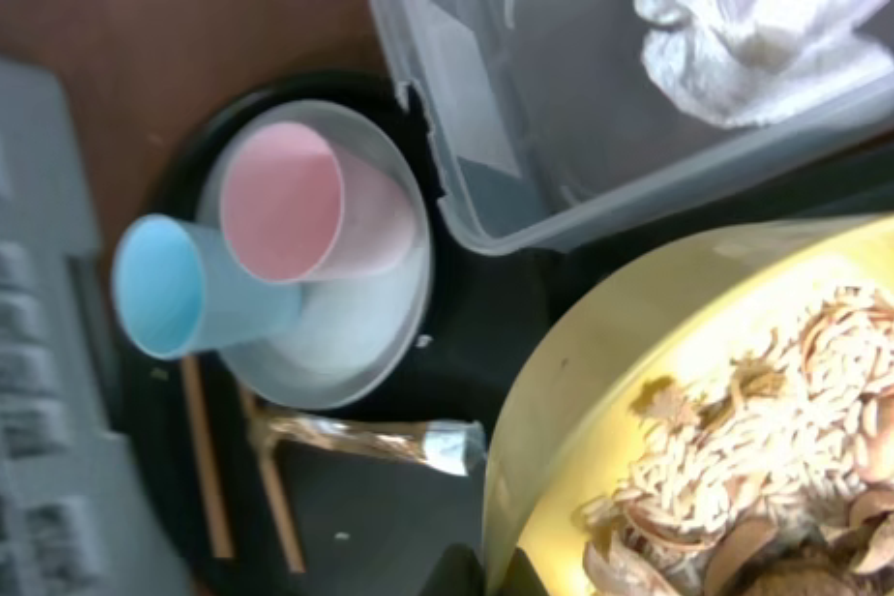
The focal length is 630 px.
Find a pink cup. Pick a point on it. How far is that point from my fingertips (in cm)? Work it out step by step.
Where the fingertips would meet: at (480, 577), depth ≈ 9.5 cm
Pink cup: at (318, 213), depth ≈ 30.7 cm
Ahead = object depth - fingertip depth = 30.7 - 9.5 = 21.2 cm
Right of the fingertips ≈ -8.0 cm
Down from the fingertips ≈ -10.0 cm
Distance = √(ahead² + right² + down²) = √(21.2² + (-8.0)² + (-10.0)²) = 24.8 cm
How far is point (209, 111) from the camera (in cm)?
44.8
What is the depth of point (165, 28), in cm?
46.6
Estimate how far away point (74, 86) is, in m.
0.520
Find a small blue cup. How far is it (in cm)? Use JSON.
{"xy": [180, 322], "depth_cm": 36.8}
